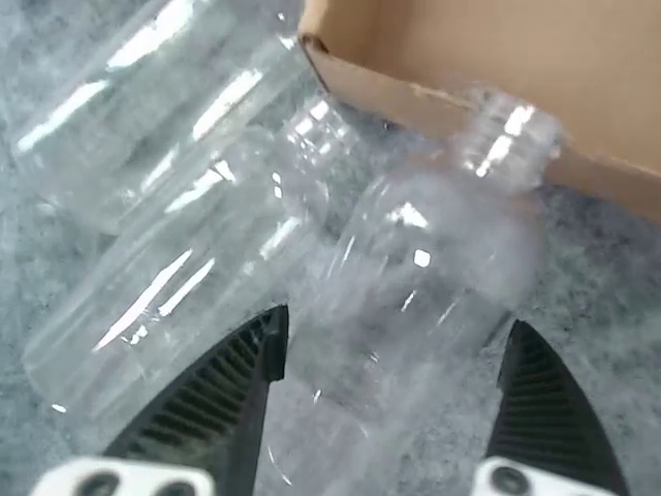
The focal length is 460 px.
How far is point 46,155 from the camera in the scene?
0.564 ft

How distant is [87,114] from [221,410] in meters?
0.131

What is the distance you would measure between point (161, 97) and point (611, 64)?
15.1 cm

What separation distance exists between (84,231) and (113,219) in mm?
12

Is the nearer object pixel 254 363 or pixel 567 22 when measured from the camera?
pixel 254 363

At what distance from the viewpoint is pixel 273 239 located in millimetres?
161

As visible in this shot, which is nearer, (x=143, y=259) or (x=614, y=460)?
(x=614, y=460)

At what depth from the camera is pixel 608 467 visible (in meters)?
0.081

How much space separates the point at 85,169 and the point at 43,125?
0.077 feet

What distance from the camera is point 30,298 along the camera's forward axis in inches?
6.90

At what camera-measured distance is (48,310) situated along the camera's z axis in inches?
6.87

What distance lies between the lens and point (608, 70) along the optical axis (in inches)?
5.96

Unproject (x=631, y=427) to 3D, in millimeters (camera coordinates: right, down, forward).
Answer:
(91, 56, 146)

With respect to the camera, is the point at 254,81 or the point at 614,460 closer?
the point at 614,460

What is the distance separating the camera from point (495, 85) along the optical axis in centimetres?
15.9

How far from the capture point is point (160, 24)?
16.2 cm

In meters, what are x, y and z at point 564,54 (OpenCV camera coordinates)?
(0.074, -0.064, 0.154)

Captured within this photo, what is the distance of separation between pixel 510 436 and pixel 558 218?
8.1 centimetres

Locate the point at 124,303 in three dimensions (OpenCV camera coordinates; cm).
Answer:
(-7.8, 2.0, 16.9)

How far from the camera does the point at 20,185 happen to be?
0.174 meters

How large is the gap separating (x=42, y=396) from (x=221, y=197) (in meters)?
0.103
